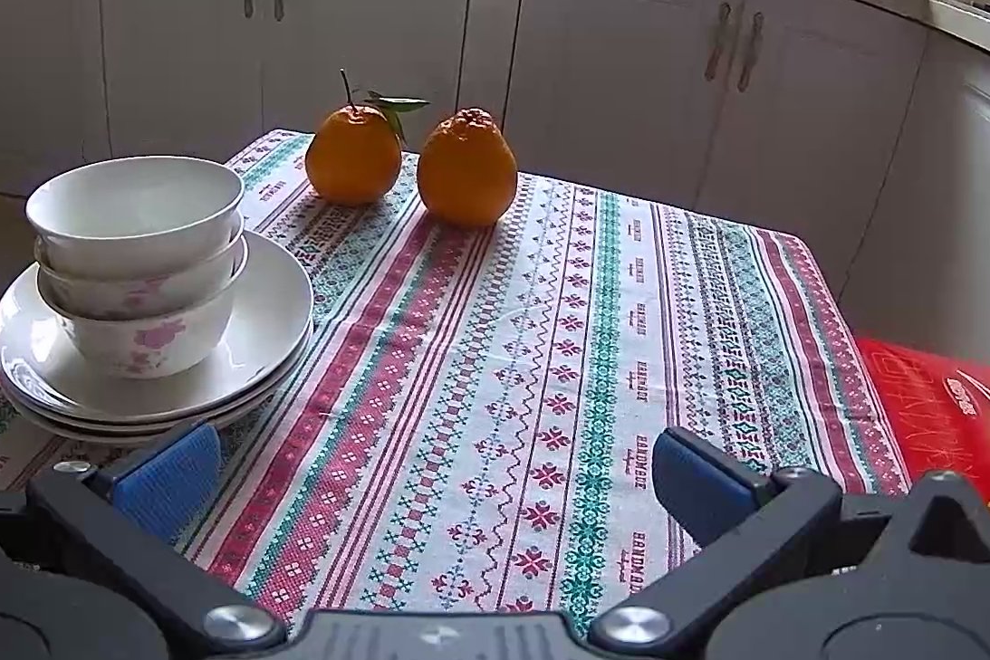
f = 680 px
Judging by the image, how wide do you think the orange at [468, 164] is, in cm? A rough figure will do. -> roughly 8 cm
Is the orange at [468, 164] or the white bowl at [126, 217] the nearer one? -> The white bowl is the nearer one.
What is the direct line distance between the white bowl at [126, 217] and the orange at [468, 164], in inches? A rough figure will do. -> My estimate is 11 in.
